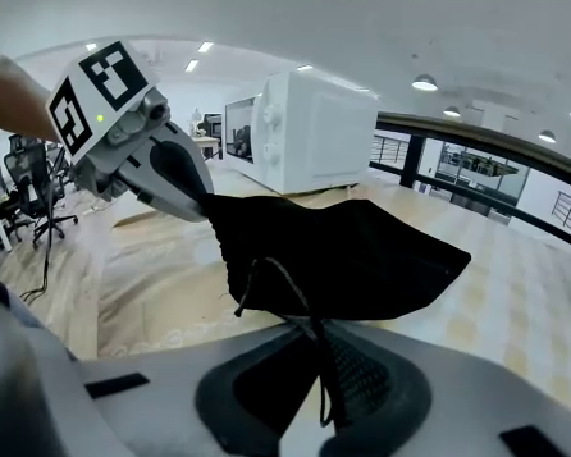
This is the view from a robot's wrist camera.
Prompt: Can you measure the spot at (310, 150) to the spot at (389, 172) in millimeters?
Response: 543 millimetres

Prompt: If you measured from the camera, would the spot at (487, 346) or the spot at (310, 150) be closer?
Response: The spot at (487, 346)

Prompt: Estimate the camera's range to the spot at (438, 169). In millimeters, please.
Response: 5313 millimetres

Prompt: Pick the nearer of the spot at (323, 167) and the spot at (429, 156).
Response: The spot at (323, 167)

Prompt: From the camera's point of view, is the spot at (389, 172) or the spot at (256, 127) farther away?
Response: The spot at (389, 172)

Prompt: Measure the straight-line distance from the spot at (429, 156) to the spot at (438, 169). In millimeters, please.
Response: 581 millimetres

